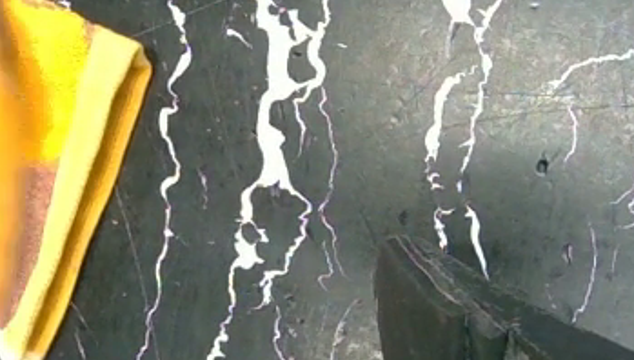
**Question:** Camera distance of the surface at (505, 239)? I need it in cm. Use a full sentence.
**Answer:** Along the camera's viewing axis, the surface at (505, 239) is 24.6 cm out.

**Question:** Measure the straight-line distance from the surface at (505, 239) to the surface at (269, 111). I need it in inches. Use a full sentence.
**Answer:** The real-world distance between the surface at (505, 239) and the surface at (269, 111) is approximately 3.3 in.

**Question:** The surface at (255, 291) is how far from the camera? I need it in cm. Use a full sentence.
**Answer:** Relative to the camera, the surface at (255, 291) sits at a depth of 26.4 cm.

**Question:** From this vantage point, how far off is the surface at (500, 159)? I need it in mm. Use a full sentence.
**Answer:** Looking through the camera, the surface at (500, 159) is about 245 mm away.

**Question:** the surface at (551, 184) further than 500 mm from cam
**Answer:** no

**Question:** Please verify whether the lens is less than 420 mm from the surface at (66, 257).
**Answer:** yes

